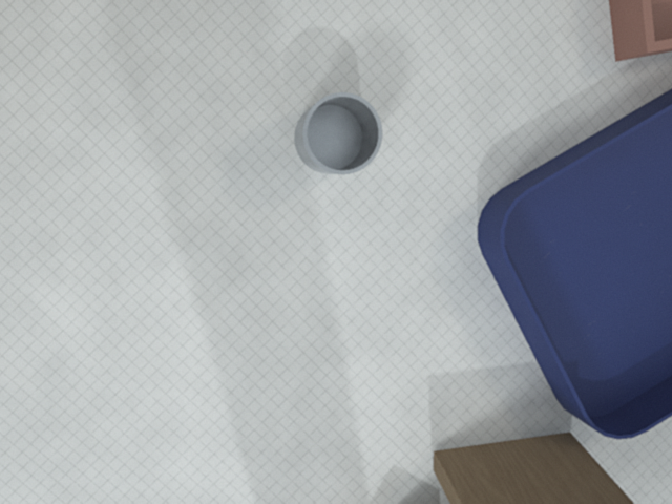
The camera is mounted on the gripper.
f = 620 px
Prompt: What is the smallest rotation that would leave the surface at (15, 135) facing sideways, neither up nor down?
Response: Approx. 90 degrees

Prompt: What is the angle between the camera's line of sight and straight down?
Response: Approx. 13 degrees

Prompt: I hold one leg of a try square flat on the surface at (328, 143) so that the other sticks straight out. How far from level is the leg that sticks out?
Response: Approx. 90 degrees

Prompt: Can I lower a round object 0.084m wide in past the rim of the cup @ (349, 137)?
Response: No

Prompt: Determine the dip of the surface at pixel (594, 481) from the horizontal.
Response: Approx. 77 degrees

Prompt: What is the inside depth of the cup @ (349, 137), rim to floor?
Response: Approx. 0.048m

